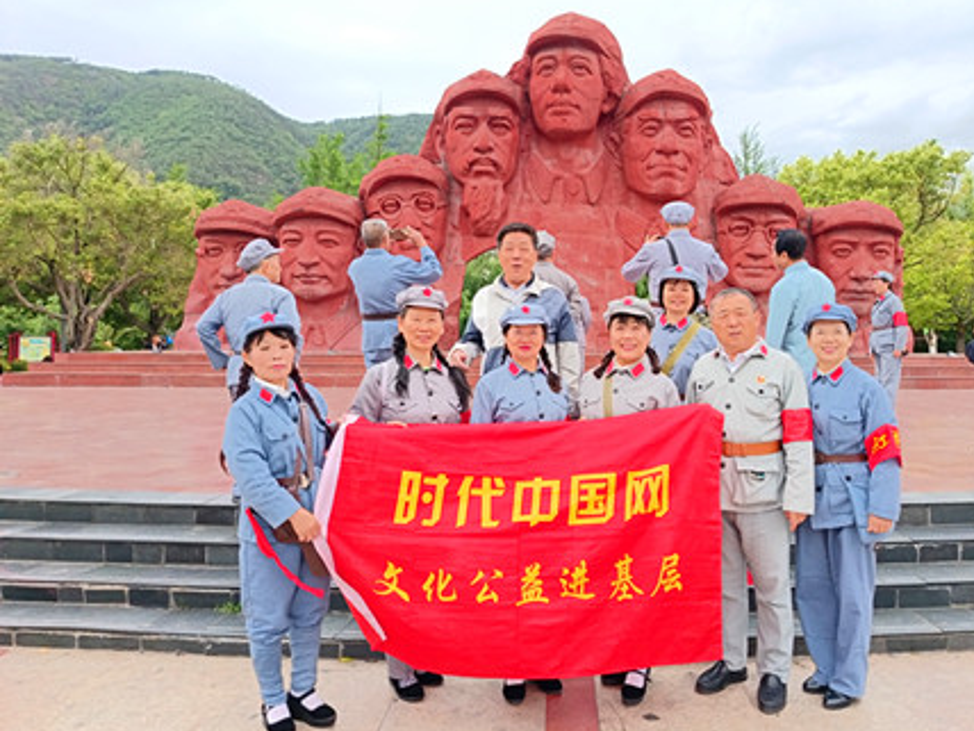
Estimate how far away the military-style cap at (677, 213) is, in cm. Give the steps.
Endpoints: (660, 213), (695, 213)
True span: about 22.2 cm
Apparent span = 695 - 660 = 35 px
Focal length: about 790 px
Depth = focal length * true span / apparent span = 790 * 22.2 / 35 = 501.1 cm
